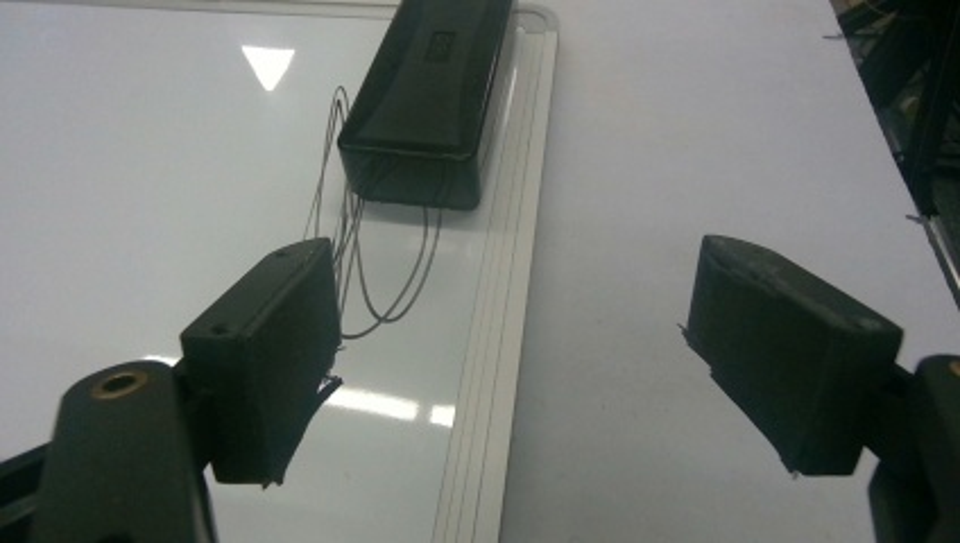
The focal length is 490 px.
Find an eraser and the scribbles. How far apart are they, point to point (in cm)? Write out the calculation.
Eraser: at (426, 96), depth ~ 18.3 cm
Scribbles: at (354, 259), depth ~ 18.2 cm
Gap across the image ~ 6.6 cm
Depth gap = 18.3 - 18.2 = 0.1 cm
Total distance = sqrt(gap across the image**2 + depth gap**2) = sqrt(6.6**2 + 0.1**2) = 6.6 cm
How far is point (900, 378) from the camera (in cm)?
6.8
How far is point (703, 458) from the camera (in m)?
0.142
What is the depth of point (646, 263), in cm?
18.1
